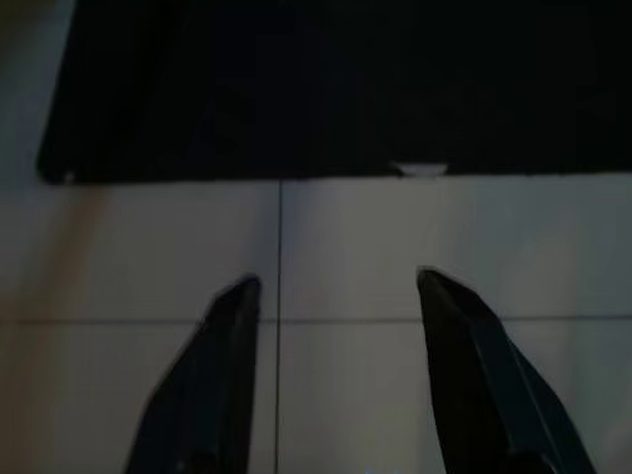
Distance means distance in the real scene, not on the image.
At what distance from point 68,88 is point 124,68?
101 mm

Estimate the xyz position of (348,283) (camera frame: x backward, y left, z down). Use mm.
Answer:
(-720, -45, 65)

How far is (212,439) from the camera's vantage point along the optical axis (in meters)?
0.067

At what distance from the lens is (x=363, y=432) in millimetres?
652

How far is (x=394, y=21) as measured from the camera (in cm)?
88.2

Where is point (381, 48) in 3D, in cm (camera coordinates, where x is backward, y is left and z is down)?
(-86.5, -11.1, -32.5)

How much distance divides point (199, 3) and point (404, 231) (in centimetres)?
56.2

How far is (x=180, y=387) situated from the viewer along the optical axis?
7.5 centimetres

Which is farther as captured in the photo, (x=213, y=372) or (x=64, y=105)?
(x=64, y=105)

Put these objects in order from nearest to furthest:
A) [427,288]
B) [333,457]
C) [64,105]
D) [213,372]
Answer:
[213,372] → [427,288] → [333,457] → [64,105]

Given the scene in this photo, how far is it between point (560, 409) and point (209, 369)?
0.167 ft

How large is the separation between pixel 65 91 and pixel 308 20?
0.439 meters

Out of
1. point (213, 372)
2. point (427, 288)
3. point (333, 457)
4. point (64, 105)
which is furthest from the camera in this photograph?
point (64, 105)

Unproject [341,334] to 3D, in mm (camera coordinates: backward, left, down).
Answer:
(-695, -33, 133)

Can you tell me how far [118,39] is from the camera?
0.875 metres

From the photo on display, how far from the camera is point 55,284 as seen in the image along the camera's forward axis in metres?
0.760

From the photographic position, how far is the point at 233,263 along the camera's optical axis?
2.433 feet

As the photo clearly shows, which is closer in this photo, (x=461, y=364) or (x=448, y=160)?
(x=461, y=364)

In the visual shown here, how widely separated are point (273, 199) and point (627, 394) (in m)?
0.544

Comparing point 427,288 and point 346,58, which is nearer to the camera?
point 427,288

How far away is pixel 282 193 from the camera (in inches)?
30.59

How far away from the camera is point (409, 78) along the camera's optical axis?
0.843 metres

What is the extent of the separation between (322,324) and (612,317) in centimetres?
39.4
